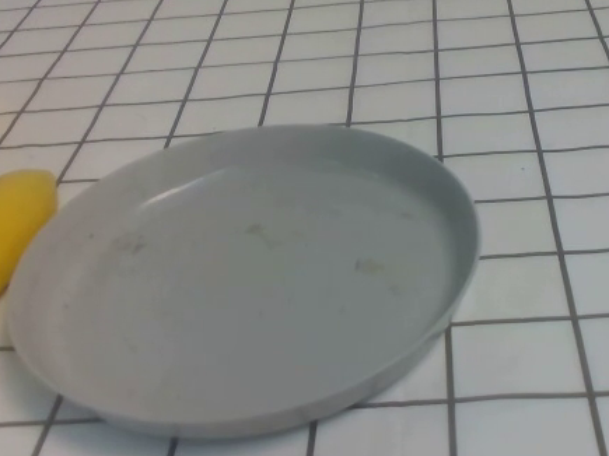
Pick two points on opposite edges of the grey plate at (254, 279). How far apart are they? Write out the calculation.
Physical size ≈ 17.6 cm
Edges: (8, 320), (478, 246)
Apparent size = √((478 - 8)² + (320 - 246)²) = 476 px
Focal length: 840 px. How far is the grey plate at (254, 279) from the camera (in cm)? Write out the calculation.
Distance = focal length × physical size / apparent size = 840 × 17.6 / 476 = 31.1 cm
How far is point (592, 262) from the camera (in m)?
0.332
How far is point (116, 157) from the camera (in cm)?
42.2
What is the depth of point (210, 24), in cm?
53.5
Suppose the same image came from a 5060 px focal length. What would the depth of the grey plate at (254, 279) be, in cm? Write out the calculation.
Distance = focal length × physical size / apparent size = 5060 × 17.6 / 476 = 187.1 cm
